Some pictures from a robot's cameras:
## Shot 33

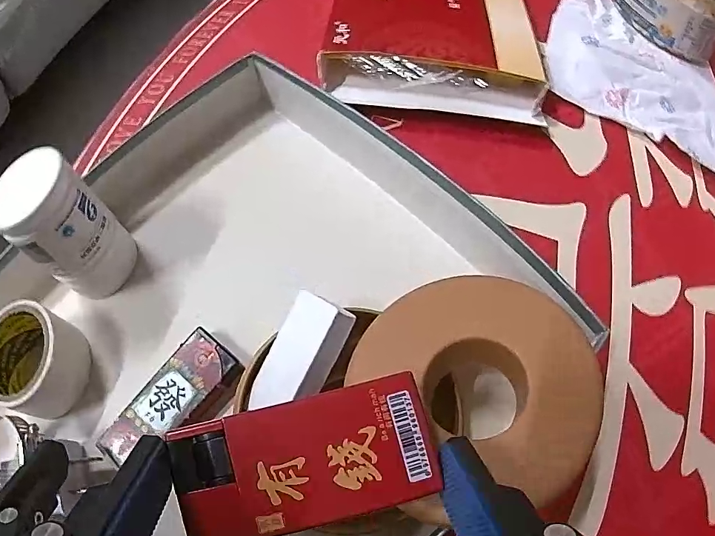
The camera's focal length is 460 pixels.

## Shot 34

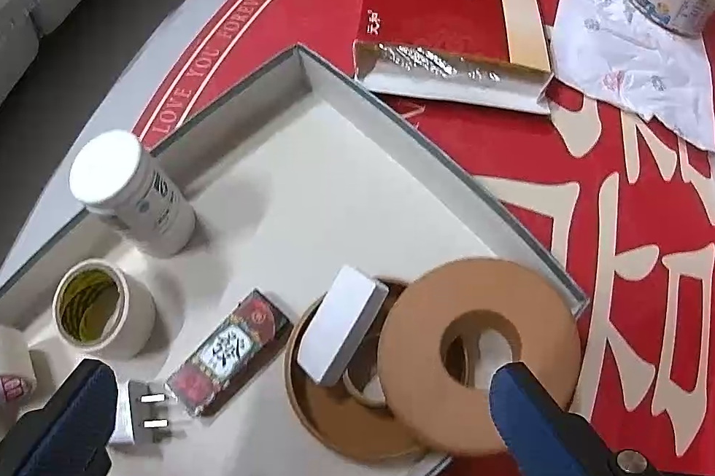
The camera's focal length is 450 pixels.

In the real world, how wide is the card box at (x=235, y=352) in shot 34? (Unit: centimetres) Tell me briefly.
About 2.9 centimetres across.
